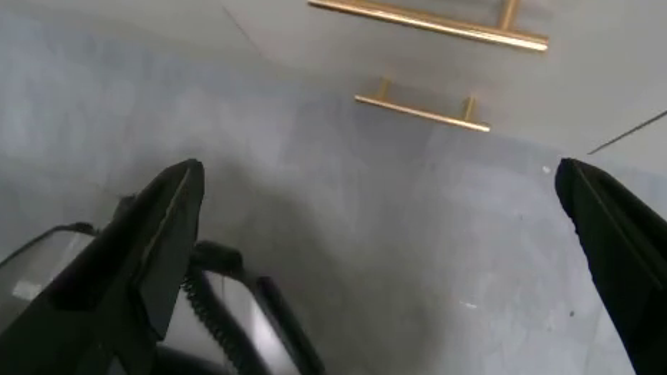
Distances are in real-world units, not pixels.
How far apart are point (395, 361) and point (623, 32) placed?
54.8 centimetres

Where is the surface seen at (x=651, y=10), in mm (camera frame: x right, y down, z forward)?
(178, -99, 253)

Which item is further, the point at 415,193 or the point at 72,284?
the point at 415,193

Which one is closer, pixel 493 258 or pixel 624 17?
pixel 624 17

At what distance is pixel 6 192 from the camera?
840 millimetres

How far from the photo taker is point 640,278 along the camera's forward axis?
0.09 meters

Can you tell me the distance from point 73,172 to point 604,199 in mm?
850

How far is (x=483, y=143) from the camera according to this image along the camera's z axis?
2.125ft

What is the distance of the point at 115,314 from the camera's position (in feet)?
0.26

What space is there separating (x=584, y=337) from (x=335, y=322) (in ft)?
1.15

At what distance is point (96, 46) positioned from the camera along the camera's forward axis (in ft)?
2.57

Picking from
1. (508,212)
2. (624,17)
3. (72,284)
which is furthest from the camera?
(508,212)

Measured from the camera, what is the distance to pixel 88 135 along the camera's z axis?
2.592ft

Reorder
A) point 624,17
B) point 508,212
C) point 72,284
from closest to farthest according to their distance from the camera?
1. point 72,284
2. point 624,17
3. point 508,212

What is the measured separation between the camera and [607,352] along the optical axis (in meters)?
0.63

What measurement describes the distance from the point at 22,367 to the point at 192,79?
0.72 meters

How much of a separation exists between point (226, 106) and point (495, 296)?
489 mm

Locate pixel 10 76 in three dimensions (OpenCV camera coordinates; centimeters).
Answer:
(-56.0, -19.3, 82.4)

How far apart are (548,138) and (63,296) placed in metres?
0.56

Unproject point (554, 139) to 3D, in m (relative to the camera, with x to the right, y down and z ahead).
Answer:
(0.264, -0.057, 0.549)

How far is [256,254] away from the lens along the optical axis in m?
0.73

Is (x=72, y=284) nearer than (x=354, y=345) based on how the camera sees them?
Yes

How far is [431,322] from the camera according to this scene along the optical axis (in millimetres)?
678
